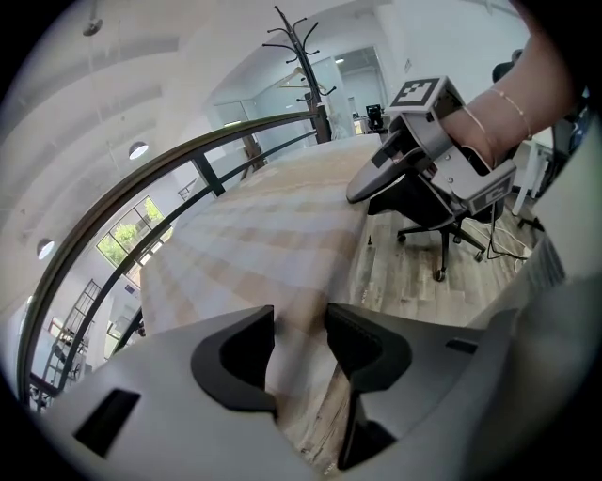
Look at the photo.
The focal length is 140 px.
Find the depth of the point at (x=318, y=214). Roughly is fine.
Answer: 159 millimeters
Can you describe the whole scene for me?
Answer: A gripper's jaws reach towards a long surface covered with a pale checked cloth, in a bright room with white walls. On the right, a person's arm works a second gripper that has black-and-white square markers on it. A dark railing, a coat rack and an office chair can be seen further back.
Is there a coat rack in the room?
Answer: Yes, there is.
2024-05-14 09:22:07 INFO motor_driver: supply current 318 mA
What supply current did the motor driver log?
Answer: 318 mA
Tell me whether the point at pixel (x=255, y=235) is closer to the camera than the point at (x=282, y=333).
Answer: no
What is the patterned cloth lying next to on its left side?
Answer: It is next to a dark railing.
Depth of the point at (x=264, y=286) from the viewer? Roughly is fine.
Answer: 123 millimeters
